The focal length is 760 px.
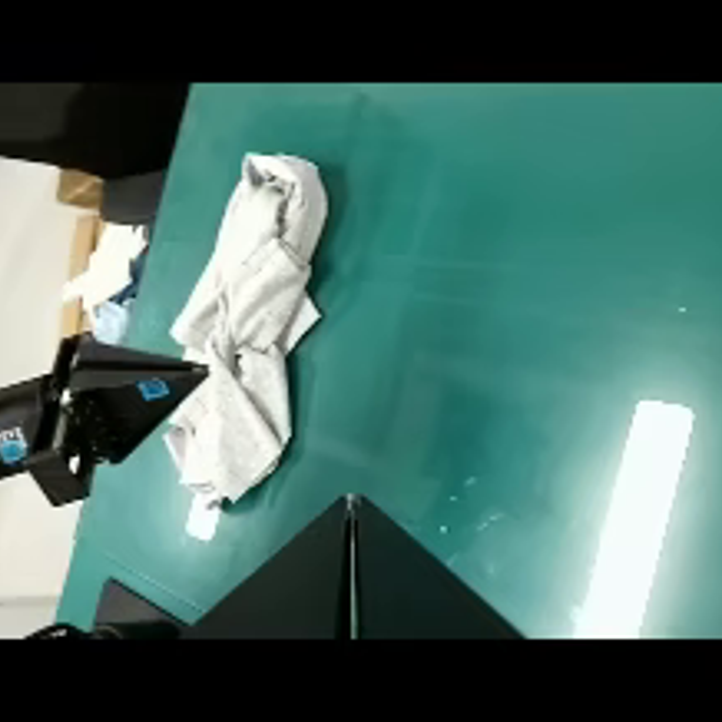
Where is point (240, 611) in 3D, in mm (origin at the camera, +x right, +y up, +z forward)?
(-18, -37, 110)

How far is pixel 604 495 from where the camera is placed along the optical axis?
552 mm

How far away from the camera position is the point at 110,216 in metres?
1.458

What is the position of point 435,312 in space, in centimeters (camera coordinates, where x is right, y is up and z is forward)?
(6.5, 4.2, 67.2)

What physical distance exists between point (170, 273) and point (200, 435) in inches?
9.55

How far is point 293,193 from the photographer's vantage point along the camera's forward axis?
0.757 m

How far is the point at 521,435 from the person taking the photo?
1.966 ft

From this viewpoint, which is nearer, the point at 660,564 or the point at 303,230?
the point at 660,564

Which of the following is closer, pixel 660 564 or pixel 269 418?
pixel 660 564

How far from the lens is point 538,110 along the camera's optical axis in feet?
2.152

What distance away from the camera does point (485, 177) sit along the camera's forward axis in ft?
2.204

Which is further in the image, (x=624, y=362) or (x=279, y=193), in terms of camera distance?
(x=279, y=193)

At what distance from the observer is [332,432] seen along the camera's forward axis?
0.713 metres

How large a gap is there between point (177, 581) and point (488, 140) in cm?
54.2

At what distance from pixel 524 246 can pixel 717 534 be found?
10.29 inches

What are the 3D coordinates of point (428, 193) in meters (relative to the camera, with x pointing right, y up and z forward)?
(0.061, 0.152, 0.704)

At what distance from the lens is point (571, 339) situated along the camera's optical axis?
592mm

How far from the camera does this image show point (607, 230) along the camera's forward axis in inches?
23.40

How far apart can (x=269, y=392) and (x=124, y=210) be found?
83.5cm

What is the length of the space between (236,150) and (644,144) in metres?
0.466

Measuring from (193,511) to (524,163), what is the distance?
48.0 cm
